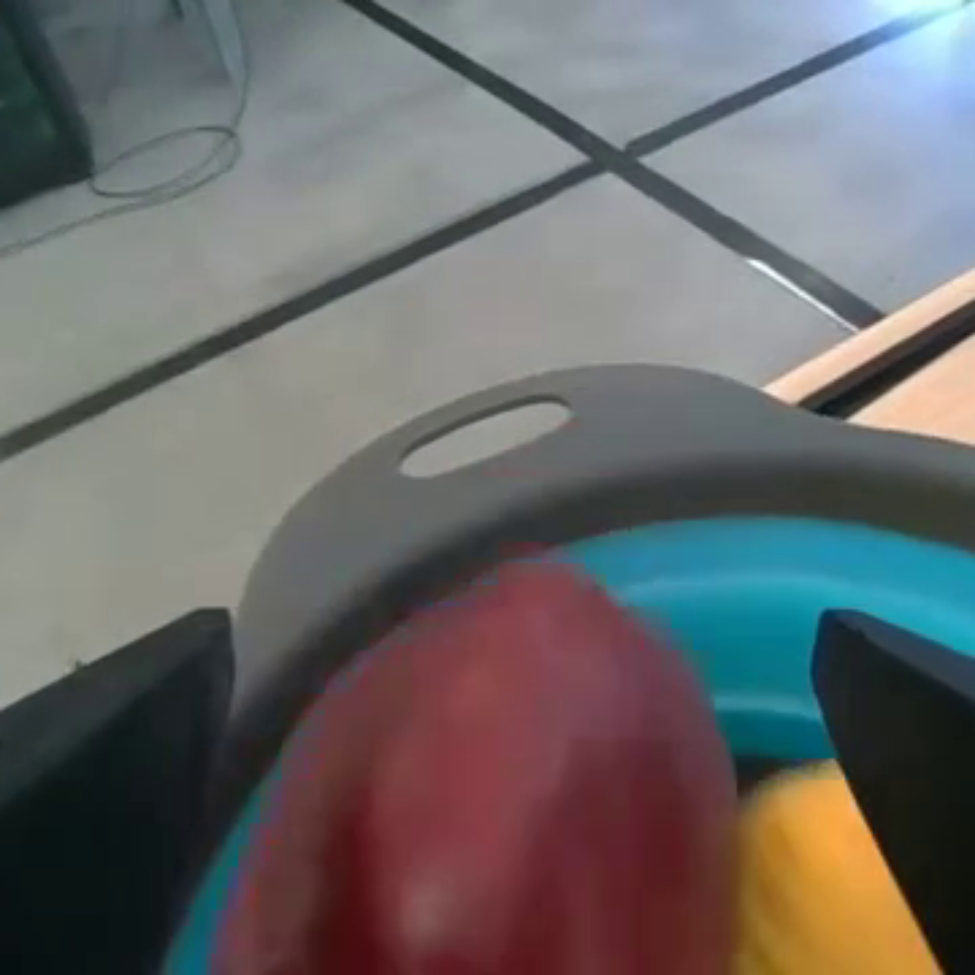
Operator: If you faced the camera, which of your ears, right or left, would be nearer to the yellow fruit located at (800, 868)?
Robot: left
Operator: To close the sideways distance to the yellow fruit located at (800, 868), should the arm shift right or left as seen by the wrist camera?
Robot: right
